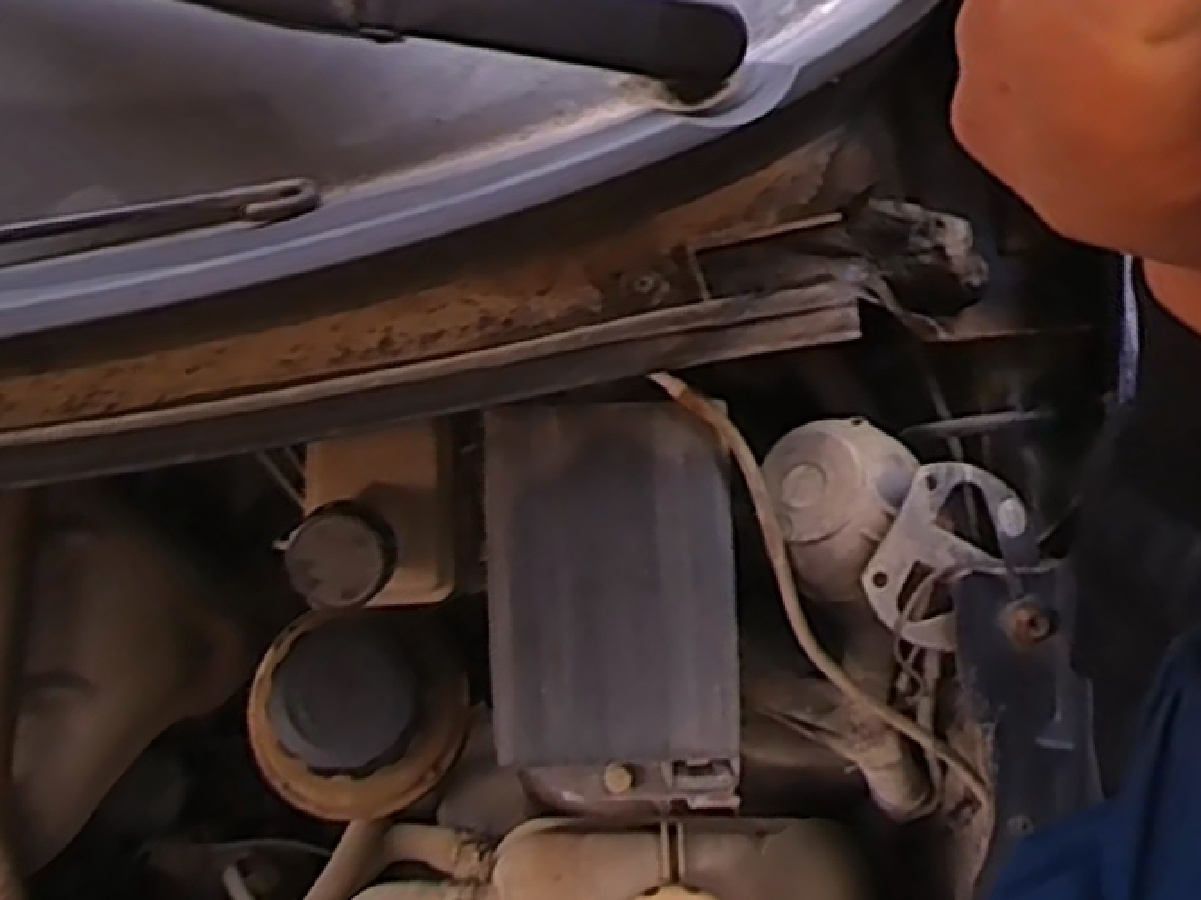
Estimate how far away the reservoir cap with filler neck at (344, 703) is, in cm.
45.2
